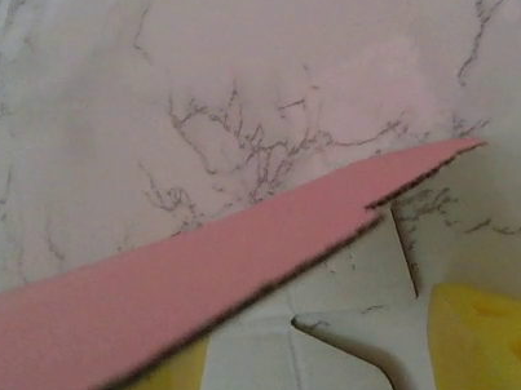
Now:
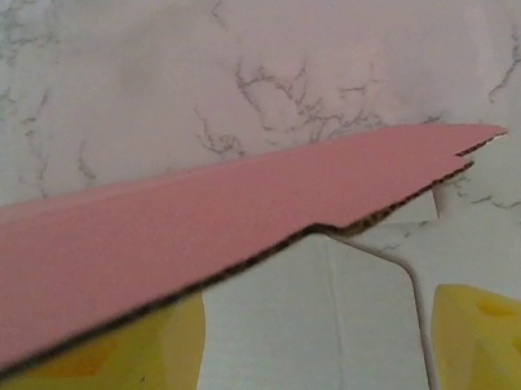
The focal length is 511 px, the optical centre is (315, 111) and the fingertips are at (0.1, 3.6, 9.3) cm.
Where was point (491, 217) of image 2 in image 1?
[497, 250]
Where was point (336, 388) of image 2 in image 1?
out of view
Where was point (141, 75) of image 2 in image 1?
[84, 133]
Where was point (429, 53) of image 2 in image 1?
[372, 36]
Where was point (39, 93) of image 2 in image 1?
[4, 171]
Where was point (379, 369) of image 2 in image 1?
out of view
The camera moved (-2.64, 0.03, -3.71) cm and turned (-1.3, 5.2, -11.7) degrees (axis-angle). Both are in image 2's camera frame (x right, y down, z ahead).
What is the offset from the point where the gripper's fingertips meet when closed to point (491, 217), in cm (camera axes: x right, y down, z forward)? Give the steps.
Same point in image 1: (497, 250)
Lens distortion: small
Corrected for the turn = (497, 250) rotated by (1.3, -5.2, 11.7) degrees = (416, 263)
Shift in x = 416 - 491 = -75 px
Pixels from centre = 416 - 315 = 101 px
Depth = (focal length × move right - pixels from centre × move ahead) / shift = (511 × (-2.64) - 101 × (-3.71)) / (-75) = (-1349.04 - (-374.71)) / (-75) = -974.33 / (-75) = 13.0 cm
Right of the camera = (x - centre x) × depth / focal length = (491 - 315) × 13.0 / 511 = 4.5 cm
Down from the camera = (y - centre y) × depth / focal length = (217 - 111) × 13.0 / 511 = 2.7 cm
From the fingertips = (right, down, depth) - fingertips = (4.5, 2.7, 13.0) - (0.1, 3.6, 9.3) = (4.4, -0.9, 3.7) cm
Between the fingers? no
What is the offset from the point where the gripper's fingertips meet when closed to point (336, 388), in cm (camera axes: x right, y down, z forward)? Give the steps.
Same point in image 1: out of view, so can't triangulate
Estimated depth ≈ 15.0 cm
Right of the camera = (x - centre x) × depth / focal length = (336 - 315) × 15.0 / 511 = 0.6 cm
Down from the camera = (y - centre y) × depth / focal length = (388 - 111) × 15.0 / 511 = 8.1 cm
From the fingertips = (right, down, depth) - fingertips = (0.6, 8.1, 15.0) - (0.1, 3.6, 9.3) = (0.5, 4.5, 5.7) cm
Between the fingers? no
